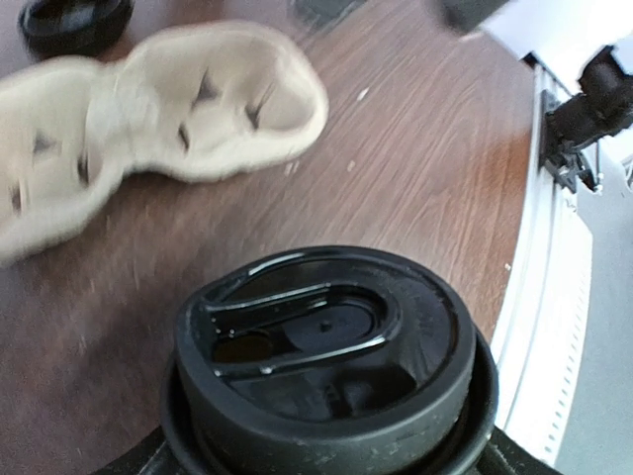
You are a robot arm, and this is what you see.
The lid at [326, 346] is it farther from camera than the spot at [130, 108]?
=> no
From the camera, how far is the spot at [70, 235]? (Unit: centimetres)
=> Maybe 14.3 cm.
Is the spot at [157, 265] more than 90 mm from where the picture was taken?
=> yes
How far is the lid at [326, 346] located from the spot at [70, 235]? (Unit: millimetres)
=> About 158 mm apart.
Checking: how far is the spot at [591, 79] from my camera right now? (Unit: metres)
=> Depth: 0.267 m.
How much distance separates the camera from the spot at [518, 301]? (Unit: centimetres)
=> 23.7 cm or so.
